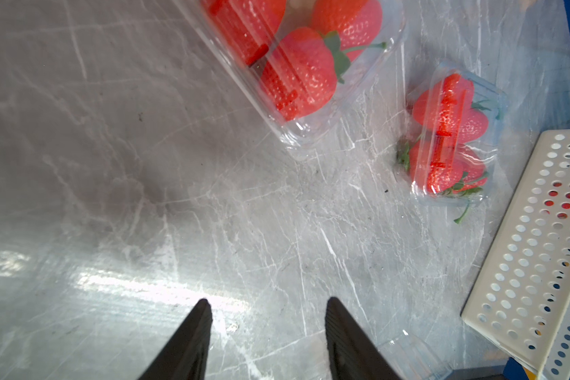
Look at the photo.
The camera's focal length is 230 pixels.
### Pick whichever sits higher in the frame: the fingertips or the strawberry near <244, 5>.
In the frame, the strawberry near <244, 5> appears higher than the fingertips.

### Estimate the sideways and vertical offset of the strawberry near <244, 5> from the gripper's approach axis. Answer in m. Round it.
In the gripper's own frame, pointing the fingers straight at the strawberry near <244, 5> calls for a shift of 0.01 m left and 0.11 m up.

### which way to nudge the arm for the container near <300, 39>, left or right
The lateral correction needed for the container near <300, 39> is to the right.

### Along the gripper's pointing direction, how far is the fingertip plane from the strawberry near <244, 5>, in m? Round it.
Along the gripper's pointing direction, the strawberry near <244, 5> lies ahead of the fingertips by 0.05 m.

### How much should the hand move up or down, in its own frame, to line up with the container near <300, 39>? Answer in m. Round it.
For the arm to point straight at the container near <300, 39>, its up/down shift in the gripper's own frame is 0.10 m up.

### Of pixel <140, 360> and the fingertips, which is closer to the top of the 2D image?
The fingertips are nearer the top of the 2D image than pixel <140, 360>.

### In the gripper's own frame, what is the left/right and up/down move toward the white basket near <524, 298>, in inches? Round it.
The in-plane displacement from the gripper axis to the white basket near <524, 298> amounts to 13 in right and 7 in down.

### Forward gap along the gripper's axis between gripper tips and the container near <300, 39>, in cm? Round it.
The fingertips would come level with the container near <300, 39> after a forward move of 6 cm.

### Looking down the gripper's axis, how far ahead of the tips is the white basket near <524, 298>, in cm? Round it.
The white basket near <524, 298> lies ahead of the gripper tips, along the gripper axis, by 14 cm.

